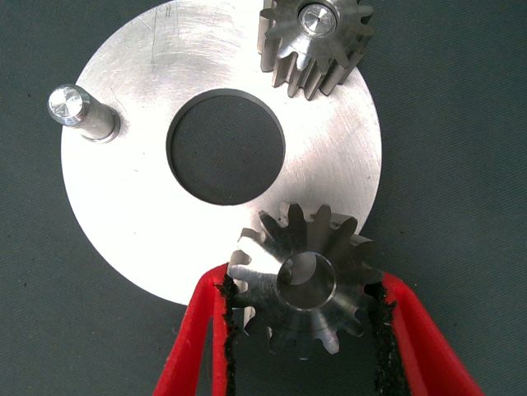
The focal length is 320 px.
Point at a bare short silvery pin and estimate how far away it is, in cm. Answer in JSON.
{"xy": [78, 111], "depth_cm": 10.7}
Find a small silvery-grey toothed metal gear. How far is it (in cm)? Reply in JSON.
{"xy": [302, 289], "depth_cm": 8.3}
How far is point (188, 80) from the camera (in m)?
0.13
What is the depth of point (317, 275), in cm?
8.4
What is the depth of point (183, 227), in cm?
13.3
